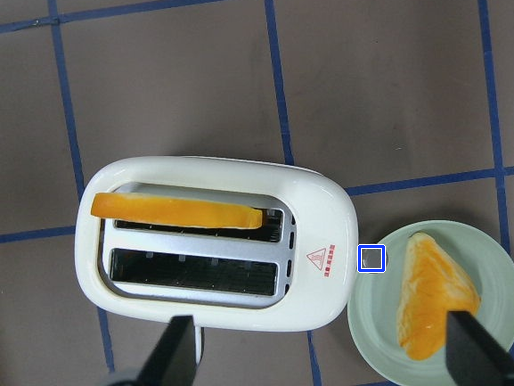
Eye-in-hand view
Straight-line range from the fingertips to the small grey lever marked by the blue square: 18.5 centimetres.
